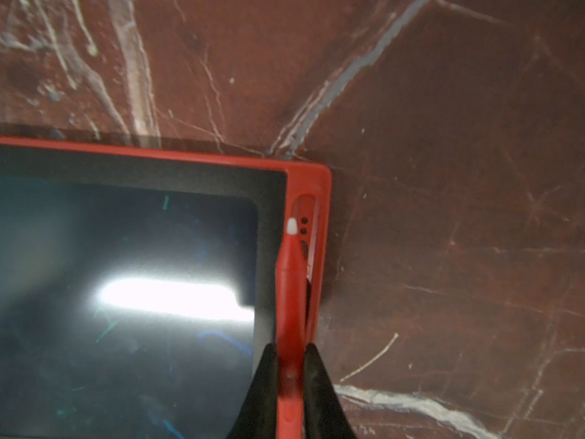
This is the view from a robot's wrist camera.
Estimate the distance from the camera to the red stylus located at (288, 289). Answer: ~3.3 inches.
Estimate the distance from the camera to pixel (250, 95). Answer: ~3.1 inches.
Estimate the distance from the camera to the red-framed tablet located at (196, 179). Answer: ~3.3 inches.
